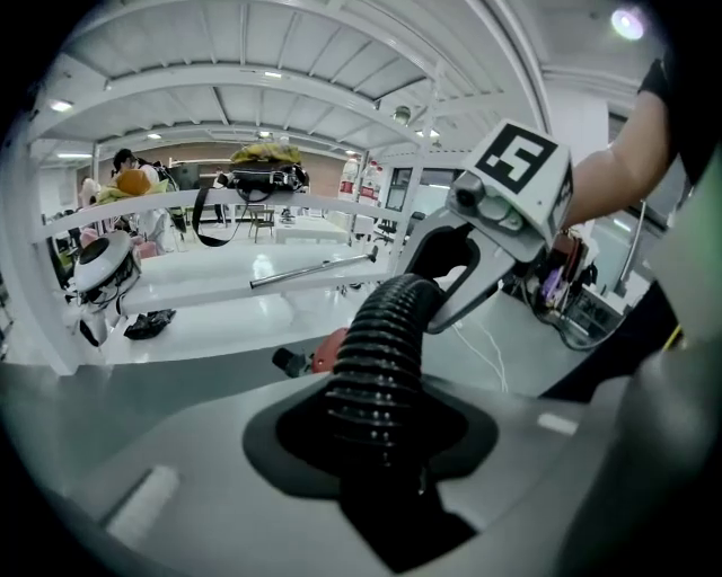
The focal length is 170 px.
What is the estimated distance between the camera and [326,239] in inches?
53.45

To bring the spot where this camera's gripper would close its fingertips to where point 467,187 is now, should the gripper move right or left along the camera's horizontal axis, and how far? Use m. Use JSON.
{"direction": "right", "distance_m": 0.077}

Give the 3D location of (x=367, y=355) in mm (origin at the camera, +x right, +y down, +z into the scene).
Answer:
(0, 37, 89)

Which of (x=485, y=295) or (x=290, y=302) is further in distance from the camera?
(x=290, y=302)

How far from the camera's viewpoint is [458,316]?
13.4cm

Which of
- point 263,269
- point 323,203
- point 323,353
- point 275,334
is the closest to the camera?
point 323,353

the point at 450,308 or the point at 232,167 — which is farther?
the point at 232,167

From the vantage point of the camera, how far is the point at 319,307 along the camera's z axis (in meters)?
1.39

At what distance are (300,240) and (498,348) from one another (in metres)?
1.85

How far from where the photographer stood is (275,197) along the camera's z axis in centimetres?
52.8

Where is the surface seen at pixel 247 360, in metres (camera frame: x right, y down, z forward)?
(-0.580, 0.353, 0.695)

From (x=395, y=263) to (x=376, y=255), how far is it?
0.793 ft

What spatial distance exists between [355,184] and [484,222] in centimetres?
77.0

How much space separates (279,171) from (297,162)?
147mm

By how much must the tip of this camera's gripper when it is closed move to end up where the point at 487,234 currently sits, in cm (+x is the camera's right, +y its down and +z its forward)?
(9.7, -9.9, 1.6)

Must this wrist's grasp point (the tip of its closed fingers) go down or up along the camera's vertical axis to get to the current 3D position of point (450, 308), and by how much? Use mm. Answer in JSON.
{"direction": "up", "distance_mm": 36}

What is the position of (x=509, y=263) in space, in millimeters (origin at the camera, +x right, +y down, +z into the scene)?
(113, -20, 111)

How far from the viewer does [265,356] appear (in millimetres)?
745

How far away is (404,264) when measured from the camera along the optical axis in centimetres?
18.1

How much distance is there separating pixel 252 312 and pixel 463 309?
136.8 cm

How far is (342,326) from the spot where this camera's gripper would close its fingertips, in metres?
1.16

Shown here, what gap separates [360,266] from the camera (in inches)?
41.07

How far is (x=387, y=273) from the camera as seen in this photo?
1040mm

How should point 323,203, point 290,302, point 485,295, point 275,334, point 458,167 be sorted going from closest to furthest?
point 485,295
point 323,203
point 275,334
point 290,302
point 458,167

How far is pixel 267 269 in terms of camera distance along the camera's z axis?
781mm

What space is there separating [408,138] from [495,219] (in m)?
0.87

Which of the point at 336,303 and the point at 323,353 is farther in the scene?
the point at 336,303
